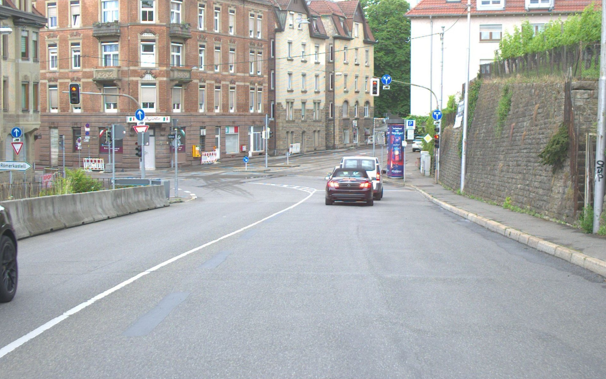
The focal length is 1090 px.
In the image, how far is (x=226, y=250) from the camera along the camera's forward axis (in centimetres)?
1820

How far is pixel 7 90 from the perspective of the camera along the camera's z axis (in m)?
64.8

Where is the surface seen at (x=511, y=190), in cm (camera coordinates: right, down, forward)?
(684, 3, 3566)

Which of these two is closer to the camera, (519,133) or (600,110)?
(600,110)

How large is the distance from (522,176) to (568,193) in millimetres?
8292

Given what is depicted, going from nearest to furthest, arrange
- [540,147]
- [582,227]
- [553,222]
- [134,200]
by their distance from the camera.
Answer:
[582,227], [553,222], [540,147], [134,200]

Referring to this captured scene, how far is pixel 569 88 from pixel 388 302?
17.8 meters

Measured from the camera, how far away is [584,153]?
80.1ft

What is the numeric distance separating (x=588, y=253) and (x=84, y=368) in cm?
1121

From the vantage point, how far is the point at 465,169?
56.0 m

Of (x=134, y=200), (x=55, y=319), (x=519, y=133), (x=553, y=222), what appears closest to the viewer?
(x=55, y=319)

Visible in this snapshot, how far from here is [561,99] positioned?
2945cm

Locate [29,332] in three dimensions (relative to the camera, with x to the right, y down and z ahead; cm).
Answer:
(-249, 130, 992)

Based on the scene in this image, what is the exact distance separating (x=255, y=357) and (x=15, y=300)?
15.0 feet

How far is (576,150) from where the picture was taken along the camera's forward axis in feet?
84.2

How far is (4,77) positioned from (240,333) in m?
57.4

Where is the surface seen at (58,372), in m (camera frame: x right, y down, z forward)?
(-1.80, 1.34, 8.00)

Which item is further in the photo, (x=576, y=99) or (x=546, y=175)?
(x=546, y=175)

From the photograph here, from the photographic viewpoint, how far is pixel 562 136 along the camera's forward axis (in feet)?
92.6

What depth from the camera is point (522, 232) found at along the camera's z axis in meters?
23.0

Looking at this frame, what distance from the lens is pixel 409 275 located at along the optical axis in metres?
15.0

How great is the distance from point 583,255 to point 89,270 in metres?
7.72

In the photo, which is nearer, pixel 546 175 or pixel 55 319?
pixel 55 319
